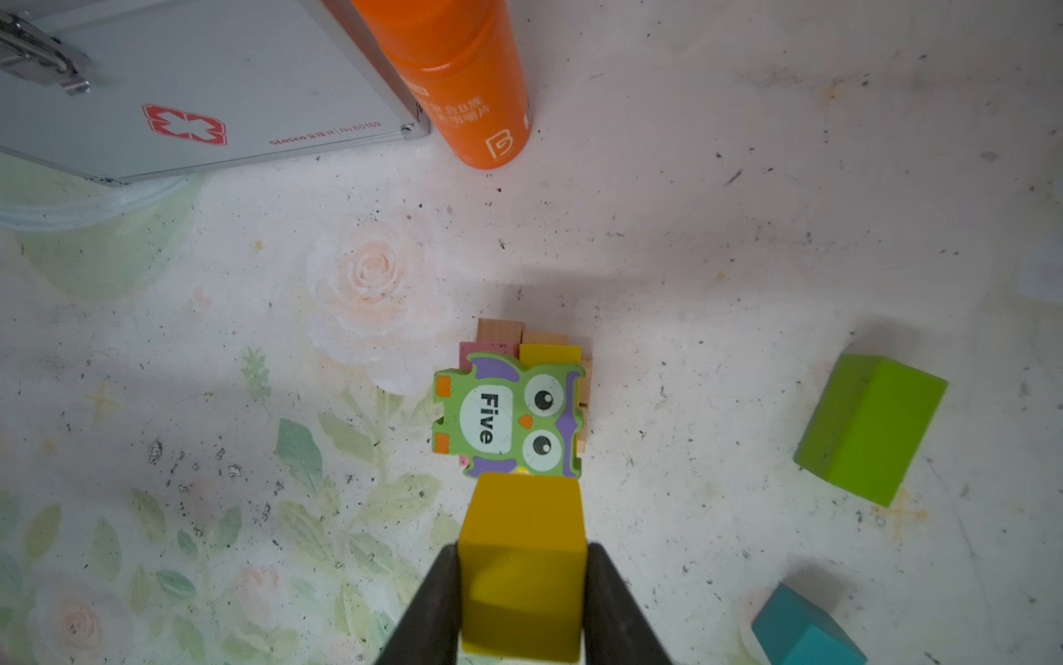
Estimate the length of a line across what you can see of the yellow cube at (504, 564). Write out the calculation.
True span ~ 2.9 cm
Edges: (459, 561), (585, 571)
Apparent span = sqrt((585 - 459)**2 + (571 - 561)**2) = 126 px
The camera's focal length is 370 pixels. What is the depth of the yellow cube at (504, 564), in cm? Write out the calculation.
Depth = focal length * true span / apparent span = 370 * 2.9 / 126 = 8.5 cm
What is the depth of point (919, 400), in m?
0.168
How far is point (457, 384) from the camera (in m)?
0.168
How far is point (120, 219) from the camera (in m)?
0.276
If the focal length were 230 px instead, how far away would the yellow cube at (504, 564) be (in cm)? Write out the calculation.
Depth = focal length * true span / apparent span = 230 * 2.9 / 126 = 5.3 cm
